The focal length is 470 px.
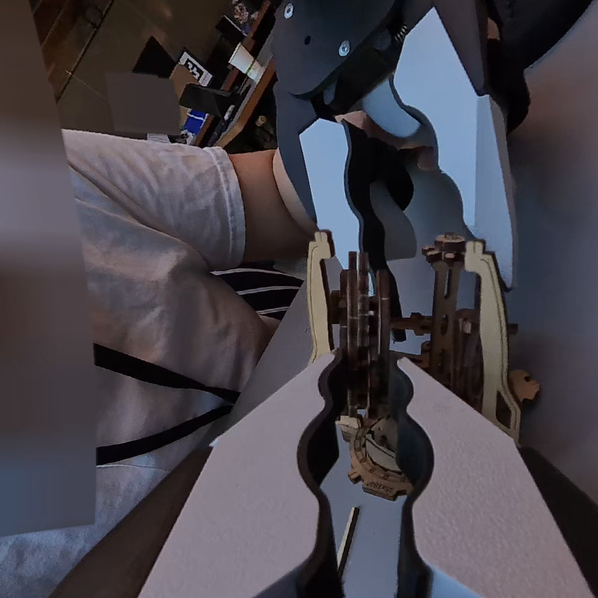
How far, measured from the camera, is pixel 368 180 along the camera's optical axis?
0.218 metres

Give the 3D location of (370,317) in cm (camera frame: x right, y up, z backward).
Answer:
(2.4, -0.7, -14.3)

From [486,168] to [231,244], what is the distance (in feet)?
1.076

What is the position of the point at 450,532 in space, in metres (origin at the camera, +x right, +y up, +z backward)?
(0.025, -0.038, -0.067)

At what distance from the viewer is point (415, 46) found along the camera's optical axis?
189mm

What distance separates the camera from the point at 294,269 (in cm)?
95.9

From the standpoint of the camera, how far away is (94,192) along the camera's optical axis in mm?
413

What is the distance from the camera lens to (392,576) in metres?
0.163

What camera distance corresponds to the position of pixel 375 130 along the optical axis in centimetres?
24.9

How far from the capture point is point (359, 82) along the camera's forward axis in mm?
220

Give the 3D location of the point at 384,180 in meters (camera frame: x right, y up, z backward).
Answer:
(0.044, 0.053, -0.235)

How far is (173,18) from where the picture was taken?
5239 mm

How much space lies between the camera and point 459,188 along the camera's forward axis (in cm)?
16.8
